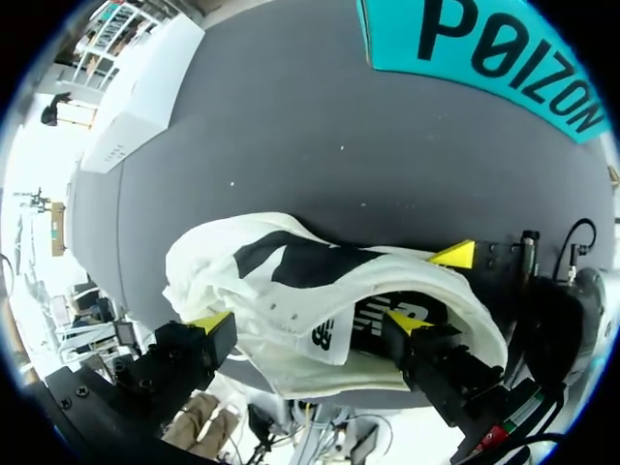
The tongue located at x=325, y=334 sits 4.2 inches from the camera.
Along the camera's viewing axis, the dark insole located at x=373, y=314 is 5.5 inches out.
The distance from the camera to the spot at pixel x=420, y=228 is 6.4 inches.
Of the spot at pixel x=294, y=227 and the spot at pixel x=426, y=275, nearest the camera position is the spot at pixel x=426, y=275.
